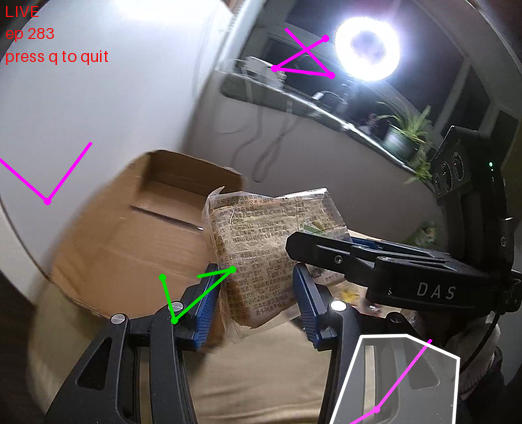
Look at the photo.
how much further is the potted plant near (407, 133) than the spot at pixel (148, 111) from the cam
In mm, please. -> 305 mm
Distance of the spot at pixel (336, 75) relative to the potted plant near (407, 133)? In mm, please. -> 977 mm
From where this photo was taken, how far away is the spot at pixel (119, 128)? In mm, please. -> 223 mm
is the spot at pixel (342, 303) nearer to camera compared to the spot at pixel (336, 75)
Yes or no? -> Yes
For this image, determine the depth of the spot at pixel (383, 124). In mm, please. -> 1110 mm
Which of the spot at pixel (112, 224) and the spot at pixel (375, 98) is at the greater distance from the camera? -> The spot at pixel (375, 98)
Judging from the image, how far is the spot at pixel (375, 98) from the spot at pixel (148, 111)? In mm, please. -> 1480 mm
